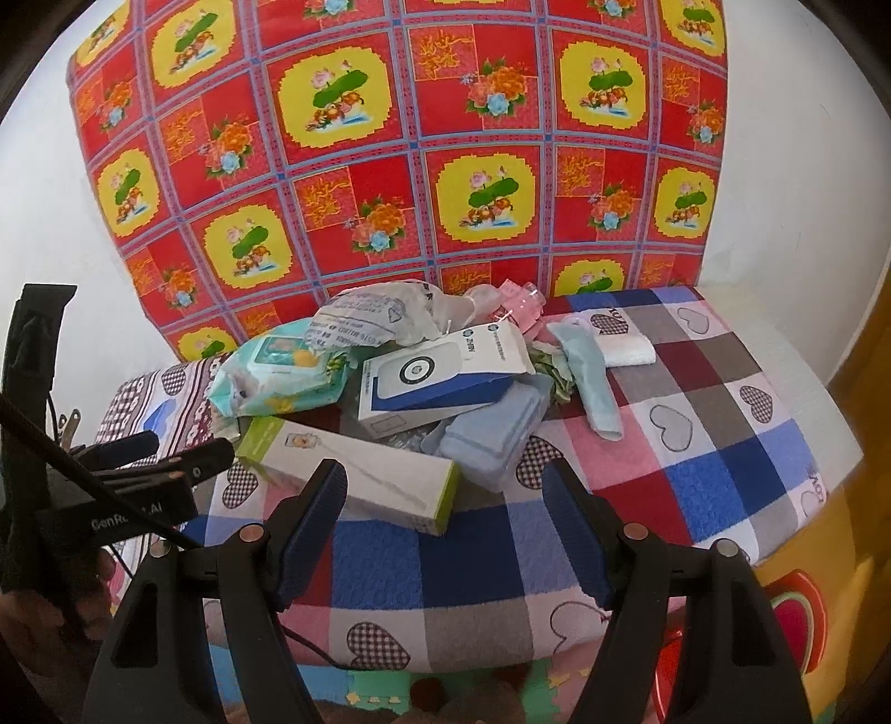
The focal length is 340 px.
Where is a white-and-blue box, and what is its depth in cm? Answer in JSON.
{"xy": [440, 378], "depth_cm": 28.3}
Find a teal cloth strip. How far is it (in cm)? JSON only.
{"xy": [590, 378], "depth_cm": 28.3}
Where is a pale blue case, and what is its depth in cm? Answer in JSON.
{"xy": [489, 440], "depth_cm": 27.4}
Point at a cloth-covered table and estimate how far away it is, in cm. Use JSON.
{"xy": [724, 446], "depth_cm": 25.6}
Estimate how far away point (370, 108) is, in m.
0.263
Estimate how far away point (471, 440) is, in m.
0.278
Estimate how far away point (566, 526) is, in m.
0.094
